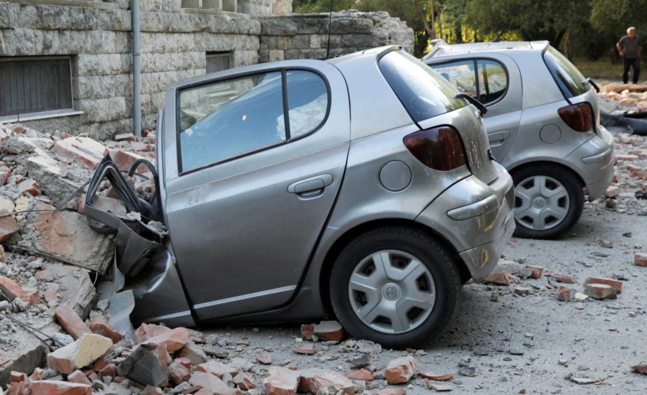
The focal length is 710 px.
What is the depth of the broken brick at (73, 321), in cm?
383.8
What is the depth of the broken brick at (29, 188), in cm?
470.7
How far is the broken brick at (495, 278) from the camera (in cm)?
532.4
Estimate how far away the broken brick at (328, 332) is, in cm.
425.4
